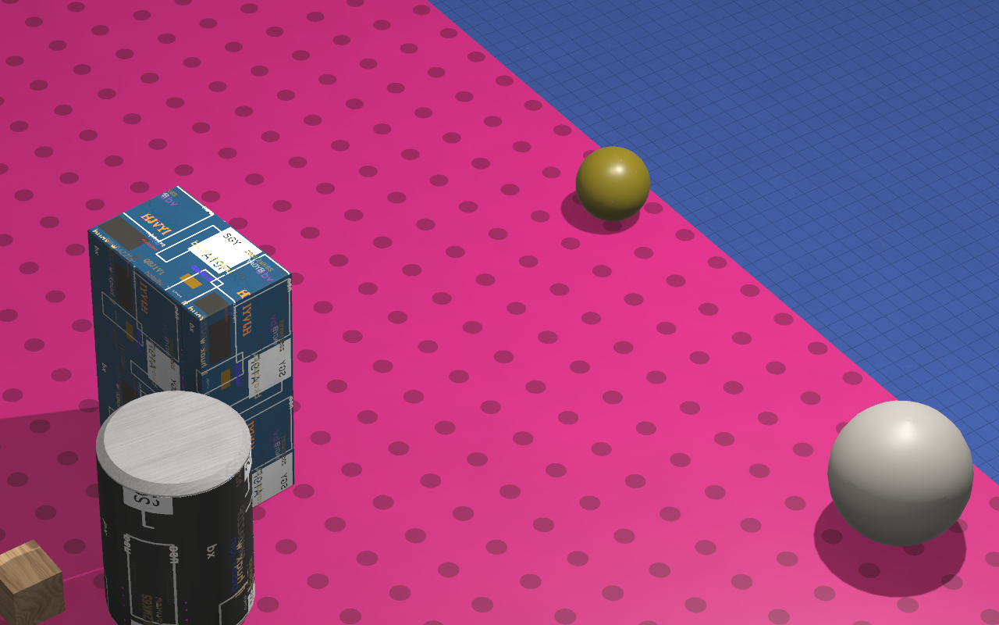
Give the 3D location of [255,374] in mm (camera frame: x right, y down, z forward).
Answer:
(-121, 31, 1610)

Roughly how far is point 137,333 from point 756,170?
1.372 meters

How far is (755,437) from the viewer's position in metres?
1.719

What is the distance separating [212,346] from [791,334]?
1.203ft

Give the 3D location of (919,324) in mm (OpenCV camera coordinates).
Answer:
(358, 10, 2758)

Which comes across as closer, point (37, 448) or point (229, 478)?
point (229, 478)

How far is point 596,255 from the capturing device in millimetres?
1833

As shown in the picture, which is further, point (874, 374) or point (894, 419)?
point (874, 374)

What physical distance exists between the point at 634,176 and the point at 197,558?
0.409 metres

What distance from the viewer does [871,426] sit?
162.5 centimetres

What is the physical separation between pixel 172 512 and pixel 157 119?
449 mm

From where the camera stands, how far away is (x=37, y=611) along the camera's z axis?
159.2 centimetres

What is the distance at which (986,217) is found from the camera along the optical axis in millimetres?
2874

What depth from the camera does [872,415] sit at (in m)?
1.632

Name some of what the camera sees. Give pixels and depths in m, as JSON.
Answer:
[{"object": "can", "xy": [176, 511], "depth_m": 1.523}, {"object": "ball", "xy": [901, 473], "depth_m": 1.610}]

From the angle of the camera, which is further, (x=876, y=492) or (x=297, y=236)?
(x=297, y=236)

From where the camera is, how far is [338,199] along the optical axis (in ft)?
6.117

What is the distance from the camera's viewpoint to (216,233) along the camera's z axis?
160.8cm
